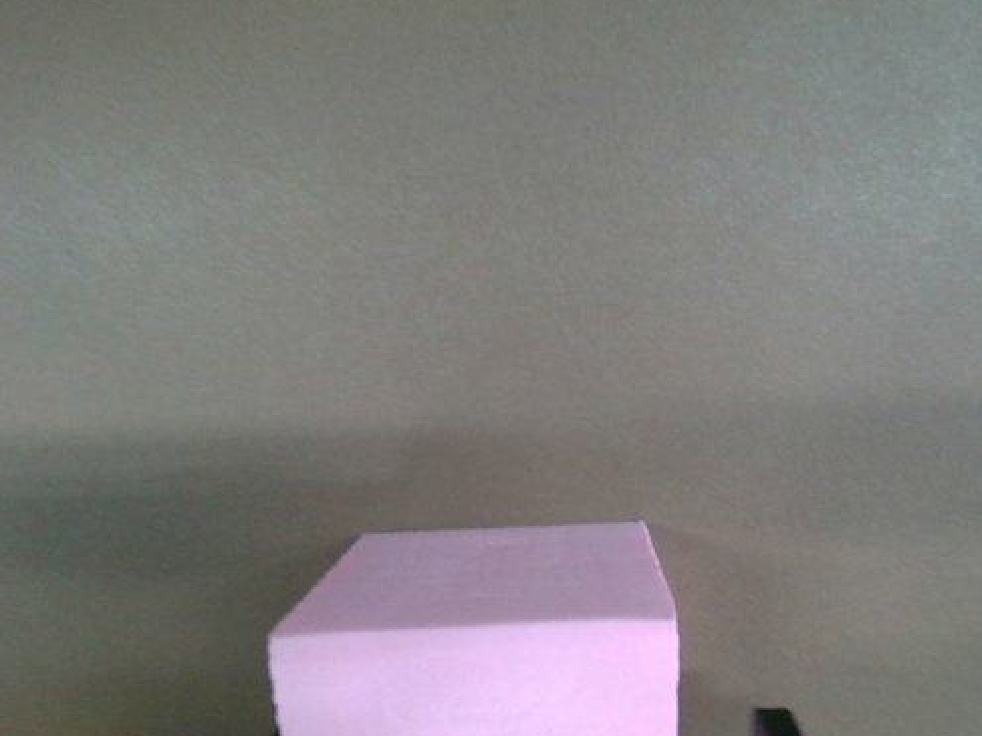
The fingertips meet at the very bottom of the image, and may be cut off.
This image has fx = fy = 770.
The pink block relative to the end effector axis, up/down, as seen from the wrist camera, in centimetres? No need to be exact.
Offset is 3 centimeters up.
